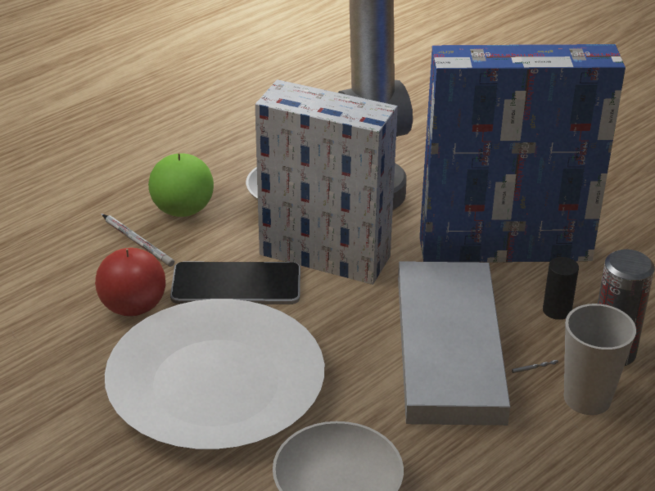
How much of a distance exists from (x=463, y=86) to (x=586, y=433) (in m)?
0.408

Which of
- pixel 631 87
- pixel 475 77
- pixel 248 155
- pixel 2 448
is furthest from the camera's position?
pixel 631 87

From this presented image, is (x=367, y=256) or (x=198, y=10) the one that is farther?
(x=198, y=10)

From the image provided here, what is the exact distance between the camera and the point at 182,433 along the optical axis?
52.74 inches

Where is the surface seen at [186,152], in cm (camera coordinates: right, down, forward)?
(-19.8, -13.0, 179.0)

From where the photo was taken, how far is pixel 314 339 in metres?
1.444

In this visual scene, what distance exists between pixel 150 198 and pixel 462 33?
65.5 centimetres

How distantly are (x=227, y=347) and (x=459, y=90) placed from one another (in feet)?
1.295

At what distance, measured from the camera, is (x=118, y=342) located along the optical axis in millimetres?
1436

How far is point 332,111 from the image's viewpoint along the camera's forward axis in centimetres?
145.7

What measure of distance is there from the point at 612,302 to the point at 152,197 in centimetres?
60.4

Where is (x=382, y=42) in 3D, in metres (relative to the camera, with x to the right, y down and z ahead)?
(0.067, -0.248, 1.554)

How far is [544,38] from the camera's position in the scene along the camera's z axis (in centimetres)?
206.8

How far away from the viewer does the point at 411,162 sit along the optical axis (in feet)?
5.823

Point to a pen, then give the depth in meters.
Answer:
(138,240), 1.611 meters

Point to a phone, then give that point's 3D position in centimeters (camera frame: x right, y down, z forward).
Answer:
(237, 281), at (-11.0, 4.4, 154.8)

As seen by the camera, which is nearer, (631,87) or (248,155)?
(248,155)

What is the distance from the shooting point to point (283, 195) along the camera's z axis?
5.025 feet

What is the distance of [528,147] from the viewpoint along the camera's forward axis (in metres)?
1.493
